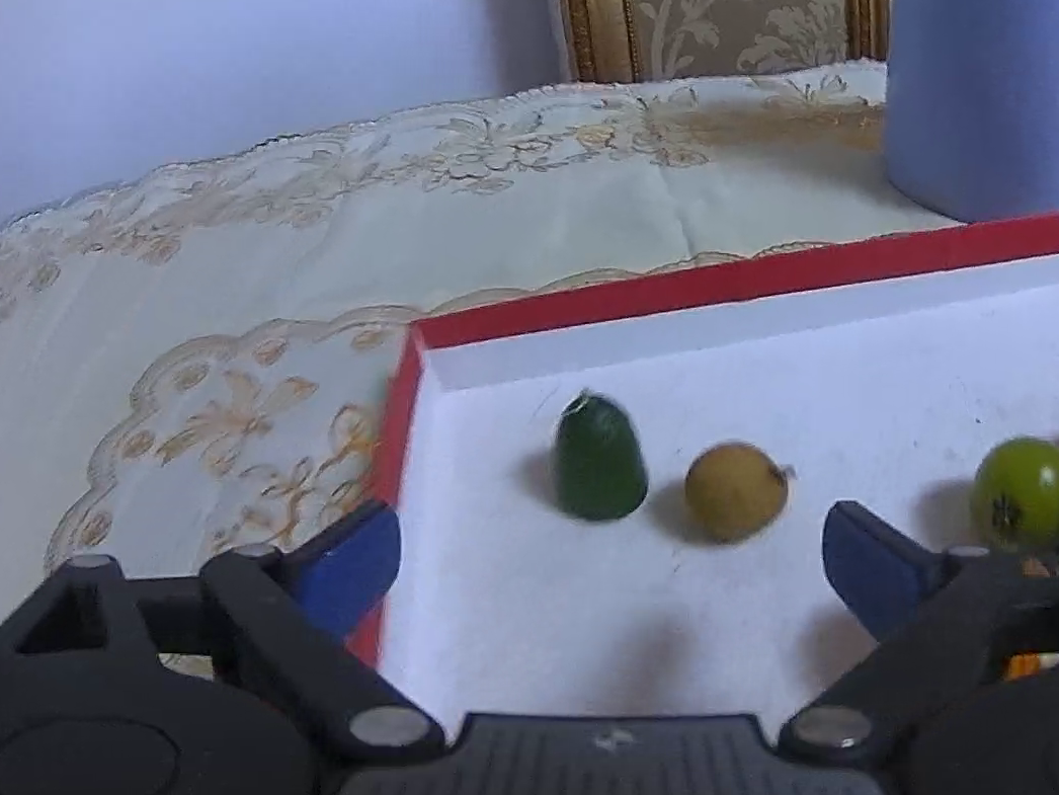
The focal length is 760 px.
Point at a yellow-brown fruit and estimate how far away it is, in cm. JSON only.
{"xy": [734, 492], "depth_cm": 21.2}
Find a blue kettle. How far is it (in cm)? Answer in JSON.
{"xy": [1020, 20], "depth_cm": 29.7}
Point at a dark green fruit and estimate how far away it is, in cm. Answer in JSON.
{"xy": [598, 462], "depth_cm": 22.6}
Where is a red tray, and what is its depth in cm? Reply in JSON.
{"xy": [734, 282], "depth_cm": 29.0}
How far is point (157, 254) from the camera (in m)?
0.454
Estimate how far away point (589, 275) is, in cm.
36.0
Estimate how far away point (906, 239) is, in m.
0.288
